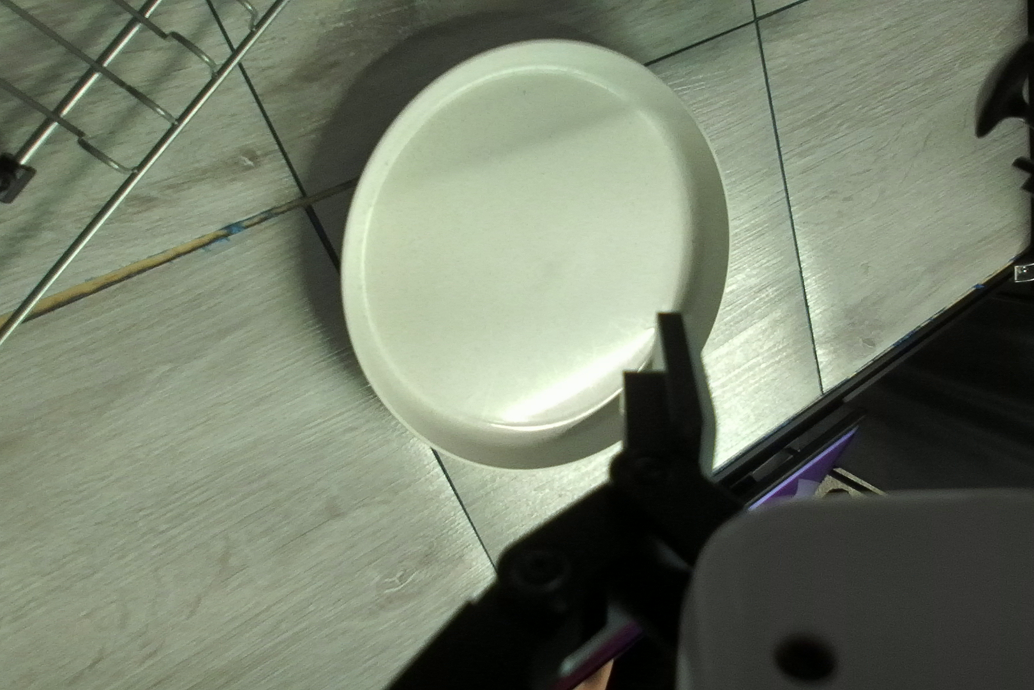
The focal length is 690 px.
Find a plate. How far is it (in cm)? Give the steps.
Position in the image: (538, 226)
Opposite edges: (392, 411), (671, 90)
Apparent size = √((671 - 392)² + (411 - 90)²) = 425 px
Actual size ≈ 25.1 cm
Depth = focal length · actual size / apparent size = 690 · 25.1 / 425 = 40.8 cm
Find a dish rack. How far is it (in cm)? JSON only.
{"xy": [57, 114], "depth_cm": 28.1}
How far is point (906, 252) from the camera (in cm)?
60.4
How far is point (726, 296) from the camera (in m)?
0.509
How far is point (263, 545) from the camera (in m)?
0.378
